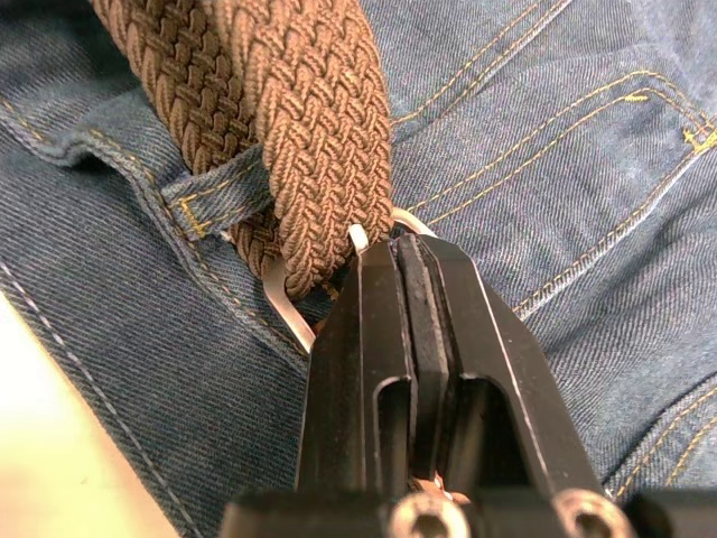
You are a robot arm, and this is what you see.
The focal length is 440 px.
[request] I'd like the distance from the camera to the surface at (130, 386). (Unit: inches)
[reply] approx. 3.6in
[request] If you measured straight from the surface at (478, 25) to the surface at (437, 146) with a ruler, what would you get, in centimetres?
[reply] approx. 6.3cm
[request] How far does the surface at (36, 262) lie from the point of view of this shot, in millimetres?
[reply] approx. 93mm
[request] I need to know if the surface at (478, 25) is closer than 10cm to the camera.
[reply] no
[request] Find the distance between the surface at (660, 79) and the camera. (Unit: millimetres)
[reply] approx. 169mm
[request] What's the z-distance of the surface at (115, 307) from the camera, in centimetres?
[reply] approx. 9.5cm
